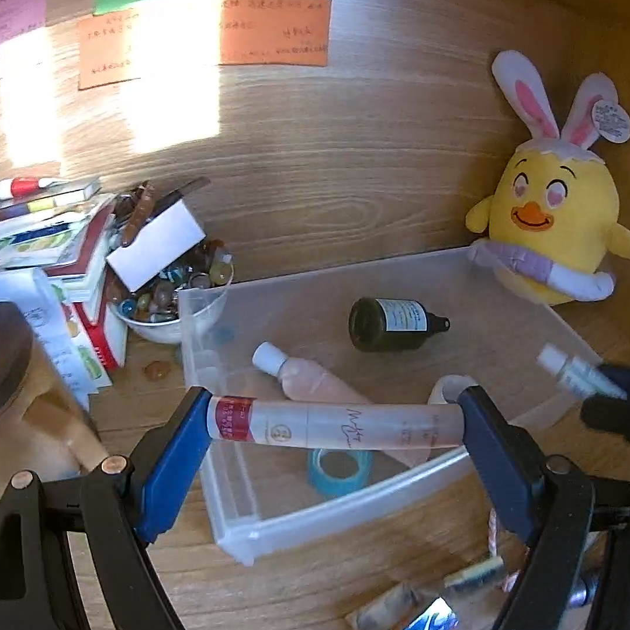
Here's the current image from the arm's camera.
Looking through the camera, the dark green bottle @ (381, 323) is about 25.5 centimetres away.
Looking through the camera, the yellow plush chick @ (553, 210) is about 29.2 centimetres away.
Looking through the camera, the red label @ (231, 413) is about 10.4 centimetres away.
Looking through the camera, the blue tape roll @ (329, 484) is about 19.1 centimetres away.
The real width of the dark green bottle @ (381, 323) is roughly 3.8 centimetres.
